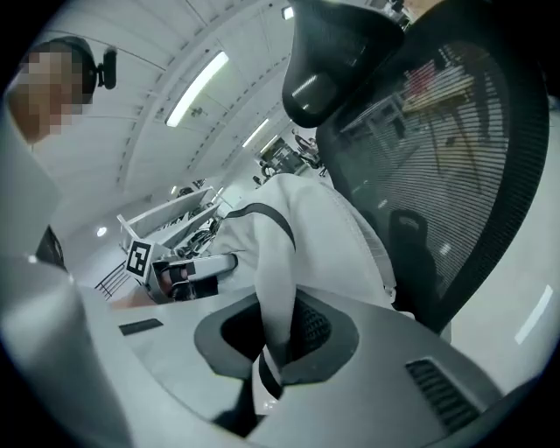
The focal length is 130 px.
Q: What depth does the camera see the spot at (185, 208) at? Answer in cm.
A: 223.0 cm.
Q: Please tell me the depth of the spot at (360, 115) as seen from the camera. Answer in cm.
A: 21.4 cm.
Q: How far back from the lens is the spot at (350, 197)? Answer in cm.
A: 39.8 cm.
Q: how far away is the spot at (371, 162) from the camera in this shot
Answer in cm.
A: 26.0 cm.
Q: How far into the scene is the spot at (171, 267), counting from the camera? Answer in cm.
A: 16.5 cm.
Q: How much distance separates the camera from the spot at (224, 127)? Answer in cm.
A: 264.0 cm.
